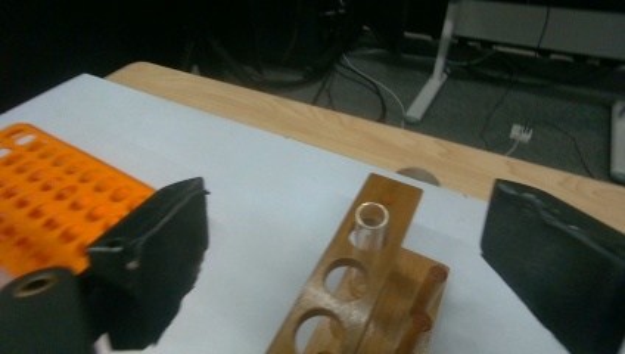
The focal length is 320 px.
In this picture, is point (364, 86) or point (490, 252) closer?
point (490, 252)

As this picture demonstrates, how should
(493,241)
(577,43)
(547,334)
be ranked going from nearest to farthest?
(493,241), (547,334), (577,43)

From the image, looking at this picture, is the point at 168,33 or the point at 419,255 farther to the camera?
the point at 168,33

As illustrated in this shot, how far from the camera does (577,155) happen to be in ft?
3.975

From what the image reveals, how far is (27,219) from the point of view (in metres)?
0.247

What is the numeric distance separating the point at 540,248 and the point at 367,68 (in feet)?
6.038

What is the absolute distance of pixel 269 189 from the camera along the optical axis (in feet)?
1.051

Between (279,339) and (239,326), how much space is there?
0.335ft

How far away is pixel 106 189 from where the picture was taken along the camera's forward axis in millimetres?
277

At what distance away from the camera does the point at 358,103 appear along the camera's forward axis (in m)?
1.553

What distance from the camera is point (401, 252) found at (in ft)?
0.801

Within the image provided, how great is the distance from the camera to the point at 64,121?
0.430 m

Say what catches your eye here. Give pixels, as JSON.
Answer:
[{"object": "clear glass tube", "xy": [372, 224]}]

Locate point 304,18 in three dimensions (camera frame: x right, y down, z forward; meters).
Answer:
(-0.034, -0.712, 1.438)

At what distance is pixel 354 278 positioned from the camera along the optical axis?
0.233m

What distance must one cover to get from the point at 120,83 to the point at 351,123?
401 mm

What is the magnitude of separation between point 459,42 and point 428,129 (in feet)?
2.745

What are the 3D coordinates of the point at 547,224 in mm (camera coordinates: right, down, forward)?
(49, 10, 67)
